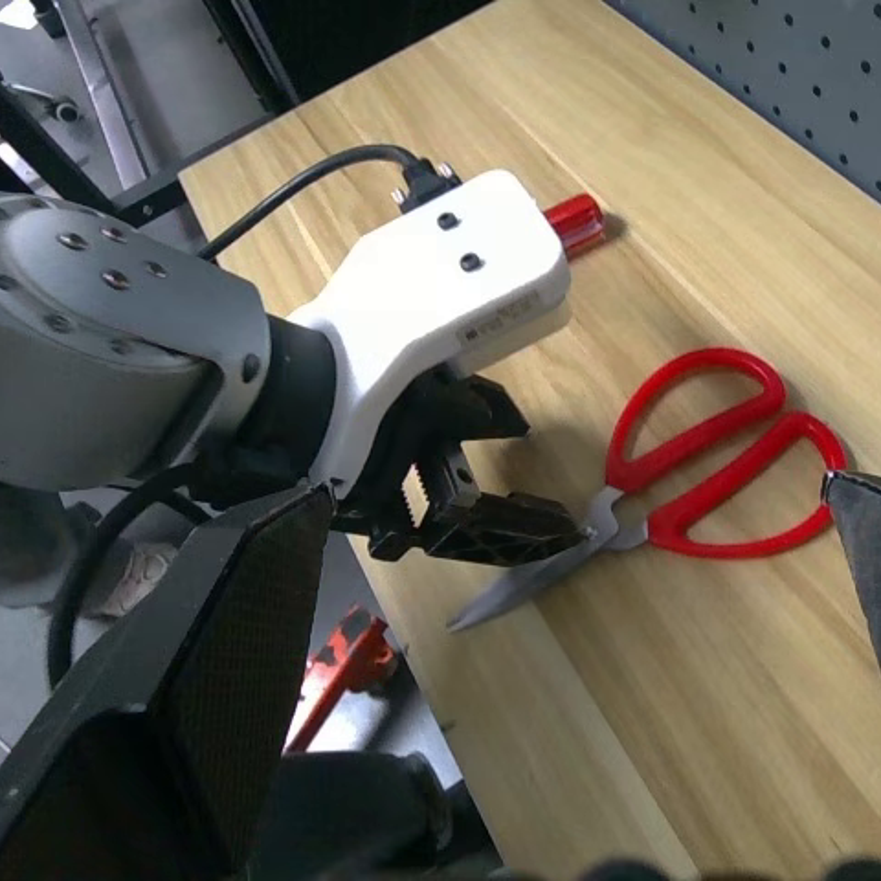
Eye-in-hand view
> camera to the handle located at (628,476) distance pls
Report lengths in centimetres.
29.7 centimetres
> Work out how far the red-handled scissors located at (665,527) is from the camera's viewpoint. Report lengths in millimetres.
281 millimetres
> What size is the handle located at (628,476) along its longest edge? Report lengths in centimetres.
7.8 centimetres
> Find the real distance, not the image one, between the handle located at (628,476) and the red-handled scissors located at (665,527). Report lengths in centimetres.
2.7 centimetres
